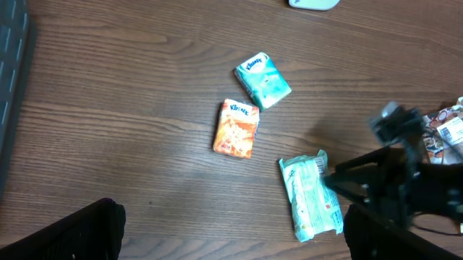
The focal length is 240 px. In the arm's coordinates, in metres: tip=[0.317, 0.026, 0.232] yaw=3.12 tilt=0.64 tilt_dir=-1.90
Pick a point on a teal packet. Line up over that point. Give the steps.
Teal packet: pixel (315, 209)
Going straight down, the gripper lands at: (193, 180)
Gap right in the picture ≈ 0.175 m
Gap up in the picture ≈ -0.041 m
Picture right, in the arm's axes = (cos(yaw), sin(yaw)) = (cos(3.12), sin(3.12)) = (-1.000, 0.022)
Picture up, in the arm's axes = (-sin(yaw), cos(yaw)) = (-0.022, -1.000)
Move = gap right × picture right + gap up × picture up = 0.175 × (-1.000, 0.022) + (-0.041) × (-0.022, -1.000) = (-0.174, 0.045) m
New position = tip + move = (0.317, 0.026) + (-0.174, 0.045) = (0.143, 0.071) m
Distance to move = √((-0.174)² + 0.045²) = 0.180 m
Lined up before the move (within 0.02 m)? 0.180 ≥ 0.02, so no
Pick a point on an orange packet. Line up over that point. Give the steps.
Orange packet: pixel (239, 121)
Going straight down, the gripper lands at: (193, 180)
Gap right in the picture ≈ 0.056 m
Gap up in the picture ≈ 0.079 m
Picture right, in the arm's axes = (cos(yaw), sin(yaw)) = (cos(3.12), sin(3.12)) = (-1.000, 0.022)
Picture up, in the arm's axes = (-sin(yaw), cos(yaw)) = (-0.022, -1.000)
Move = gap right × picture right + gap up × picture up = 0.056 × (-1.000, 0.022) + 0.079 × (-0.022, -1.000) = (-0.058, -0.078) m
New position = tip + move = (0.317, 0.026) + (-0.058, -0.078) = (0.259, -0.052) m
Distance to move = √((-0.058)² + (-0.078)²) = 0.097 m
Lined up before the move (within 0.02 m)? 0.097 ≥ 0.02, so no
